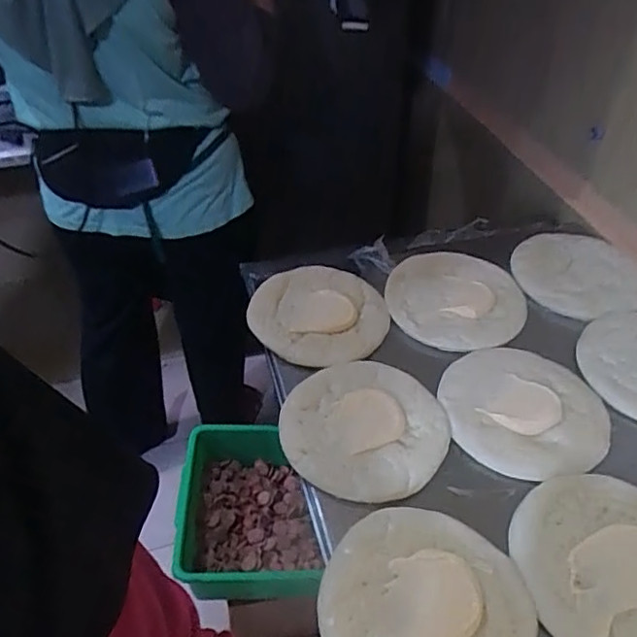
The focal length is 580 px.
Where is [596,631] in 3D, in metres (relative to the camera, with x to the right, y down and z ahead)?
(0.255, 0.287, 0.532)

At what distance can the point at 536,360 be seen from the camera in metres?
0.780

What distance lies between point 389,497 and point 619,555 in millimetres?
231

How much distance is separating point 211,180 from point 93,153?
0.204 meters

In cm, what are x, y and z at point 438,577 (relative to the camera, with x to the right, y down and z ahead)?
(11.5, 24.7, 55.5)

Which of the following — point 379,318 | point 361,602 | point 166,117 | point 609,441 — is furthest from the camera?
point 166,117

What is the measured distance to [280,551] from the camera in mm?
1028

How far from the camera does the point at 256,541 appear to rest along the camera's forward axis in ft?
3.380

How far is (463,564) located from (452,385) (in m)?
0.235

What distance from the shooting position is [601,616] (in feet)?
1.776

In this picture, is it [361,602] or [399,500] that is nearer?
[361,602]

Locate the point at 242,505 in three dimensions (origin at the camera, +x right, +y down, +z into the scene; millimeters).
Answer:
(-143, 350, 1086)

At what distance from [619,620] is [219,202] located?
2.854 feet

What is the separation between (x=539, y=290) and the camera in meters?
0.894

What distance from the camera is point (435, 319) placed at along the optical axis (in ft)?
2.752

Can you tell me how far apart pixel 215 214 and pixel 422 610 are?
0.784 metres

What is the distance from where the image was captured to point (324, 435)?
0.678 meters

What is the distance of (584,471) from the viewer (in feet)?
2.179

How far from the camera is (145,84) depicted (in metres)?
0.948

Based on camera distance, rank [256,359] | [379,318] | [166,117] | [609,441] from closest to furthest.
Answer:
[609,441]
[379,318]
[166,117]
[256,359]

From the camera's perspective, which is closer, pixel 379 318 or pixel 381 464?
pixel 381 464

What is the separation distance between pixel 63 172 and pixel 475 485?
32.59 inches

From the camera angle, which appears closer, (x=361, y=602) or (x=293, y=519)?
(x=361, y=602)
